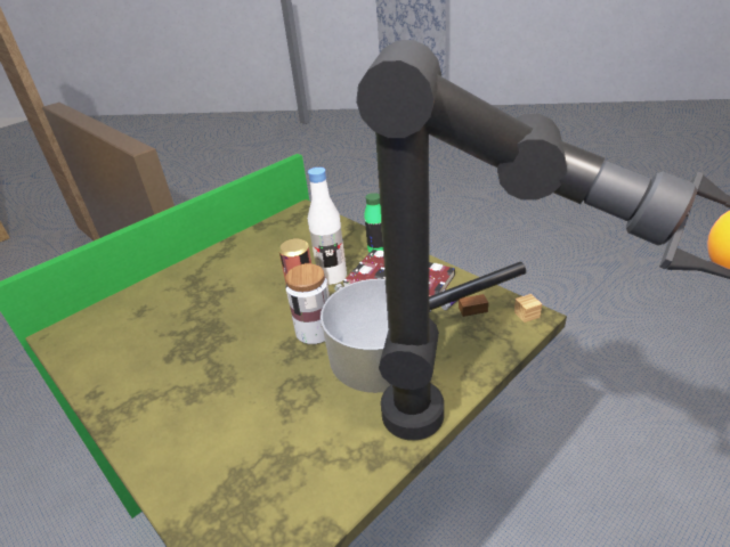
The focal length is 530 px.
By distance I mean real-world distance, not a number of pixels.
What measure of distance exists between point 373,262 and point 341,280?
7.5 cm

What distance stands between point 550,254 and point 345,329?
1461mm

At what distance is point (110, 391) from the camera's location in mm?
860

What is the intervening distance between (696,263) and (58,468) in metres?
1.643

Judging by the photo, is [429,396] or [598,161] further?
[429,396]

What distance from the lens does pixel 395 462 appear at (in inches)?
27.90

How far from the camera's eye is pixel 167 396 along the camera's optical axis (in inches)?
33.11

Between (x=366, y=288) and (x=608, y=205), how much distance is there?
0.447 metres

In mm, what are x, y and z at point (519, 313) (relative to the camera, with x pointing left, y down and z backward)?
(-270, 71, -917)

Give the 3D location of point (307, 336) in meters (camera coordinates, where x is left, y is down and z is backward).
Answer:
(0.098, 0.108, -0.895)

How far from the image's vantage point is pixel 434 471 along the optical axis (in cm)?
138.5

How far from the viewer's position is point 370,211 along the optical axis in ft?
3.506

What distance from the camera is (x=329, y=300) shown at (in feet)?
2.801

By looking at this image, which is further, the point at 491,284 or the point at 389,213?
the point at 491,284

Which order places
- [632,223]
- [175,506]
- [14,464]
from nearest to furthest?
[632,223] → [175,506] → [14,464]

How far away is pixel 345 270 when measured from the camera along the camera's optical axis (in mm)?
1055

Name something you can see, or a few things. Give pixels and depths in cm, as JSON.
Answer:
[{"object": "jar", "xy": [307, 301], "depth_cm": 84.9}, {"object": "bottle", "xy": [325, 229], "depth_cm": 97.6}, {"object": "block", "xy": [527, 308], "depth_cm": 89.3}]

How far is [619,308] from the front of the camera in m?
1.839
